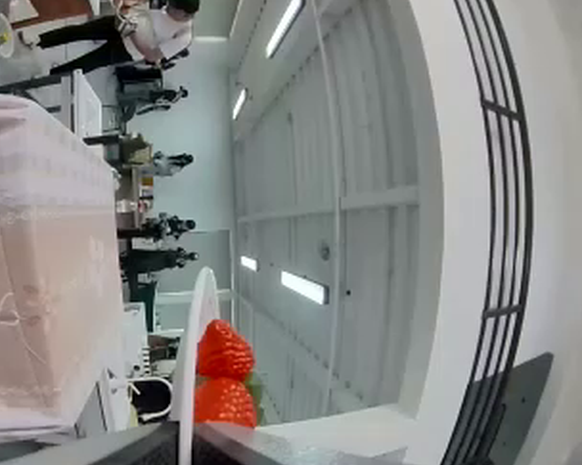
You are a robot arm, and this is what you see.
Query: So which is further, pixel (44, 228) or the strawberries at (219, 368)?
Result: pixel (44, 228)
Query: So which is further, pixel (96, 395) or pixel (372, 414)?
Result: pixel (372, 414)
Query: So which is further, pixel (389, 374) or pixel (223, 205)?
Result: pixel (223, 205)
Query: So which is further, pixel (297, 44) or pixel (270, 119)?
Result: pixel (270, 119)
Query: How far is pixel (297, 44) located from pixel (44, 228)? Report lengths in feet. A rough figure will do.
Result: approximately 12 ft
